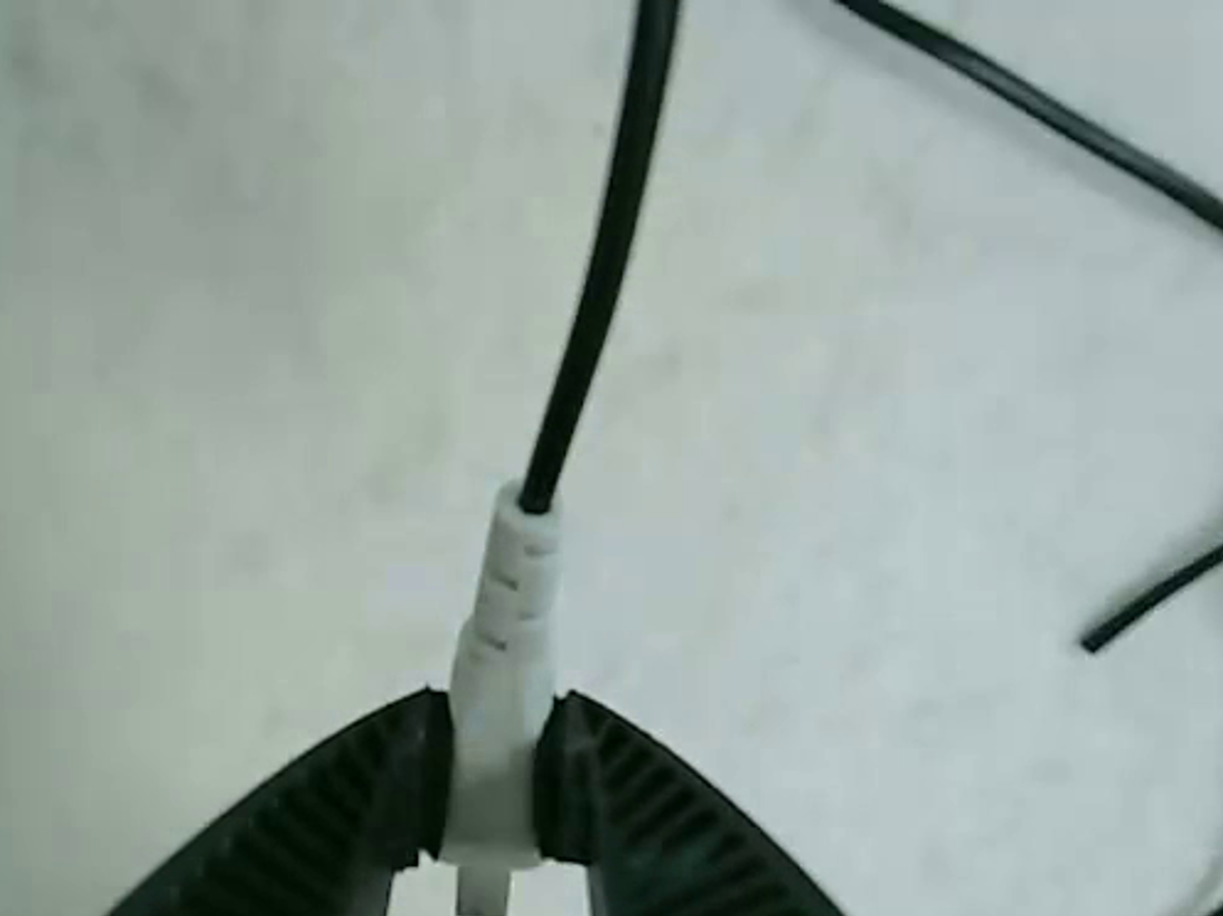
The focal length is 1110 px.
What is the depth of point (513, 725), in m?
0.127
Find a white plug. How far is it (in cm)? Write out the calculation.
Position in the image: (505, 666)
Endpoints: (451, 698), (551, 706)
Apparent size = √((551 - 451)² + (706 - 698)²) = 100 px
Physical size ≈ 1.2 cm
Depth = focal length × physical size / apparent size = 1110 × 1.2 / 100 = 13.3 cm
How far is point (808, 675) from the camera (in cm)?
24.7
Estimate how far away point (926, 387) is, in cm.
24.3
